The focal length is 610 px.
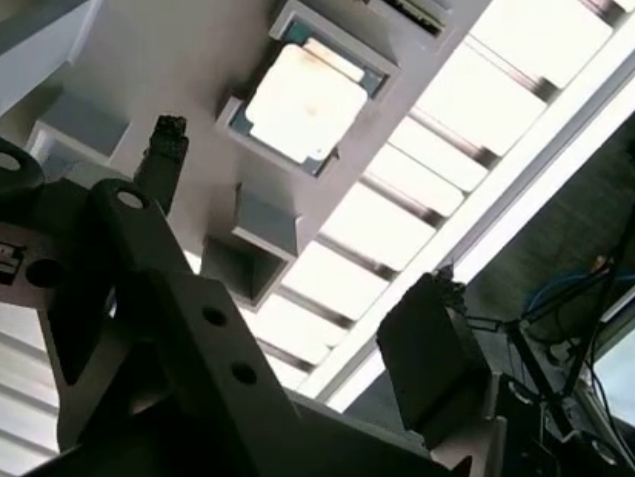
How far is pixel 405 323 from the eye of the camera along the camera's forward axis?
148 millimetres

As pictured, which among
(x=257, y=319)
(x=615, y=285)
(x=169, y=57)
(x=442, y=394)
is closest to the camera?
(x=442, y=394)

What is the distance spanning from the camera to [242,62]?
10.80 inches

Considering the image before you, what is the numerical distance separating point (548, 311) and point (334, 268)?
41.29 inches

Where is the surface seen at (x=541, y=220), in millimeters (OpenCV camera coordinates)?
(470, -36, 1344)

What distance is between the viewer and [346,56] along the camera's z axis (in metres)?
0.266

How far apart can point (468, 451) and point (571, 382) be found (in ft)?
3.629

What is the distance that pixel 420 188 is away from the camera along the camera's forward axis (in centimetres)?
32.0

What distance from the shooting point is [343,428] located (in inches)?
3.49

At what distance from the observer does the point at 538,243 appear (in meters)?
1.372

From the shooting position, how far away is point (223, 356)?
78 millimetres

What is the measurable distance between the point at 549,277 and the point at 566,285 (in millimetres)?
38

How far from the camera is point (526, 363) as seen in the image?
4.098ft

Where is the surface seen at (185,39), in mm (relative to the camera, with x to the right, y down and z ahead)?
(-58, -87, 268)

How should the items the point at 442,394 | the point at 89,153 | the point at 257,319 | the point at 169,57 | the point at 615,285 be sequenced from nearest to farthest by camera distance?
1. the point at 442,394
2. the point at 89,153
3. the point at 169,57
4. the point at 257,319
5. the point at 615,285

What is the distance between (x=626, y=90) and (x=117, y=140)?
236mm

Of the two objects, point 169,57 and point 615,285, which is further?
point 615,285

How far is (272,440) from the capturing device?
69mm

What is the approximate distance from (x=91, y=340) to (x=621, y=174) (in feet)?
4.500

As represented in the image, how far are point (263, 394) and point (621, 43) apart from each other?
0.917 feet

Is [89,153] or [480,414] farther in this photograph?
[89,153]

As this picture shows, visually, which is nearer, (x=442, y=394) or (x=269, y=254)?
(x=442, y=394)

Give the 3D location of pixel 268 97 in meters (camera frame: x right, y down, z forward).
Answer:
(-0.022, -0.061, 0.268)
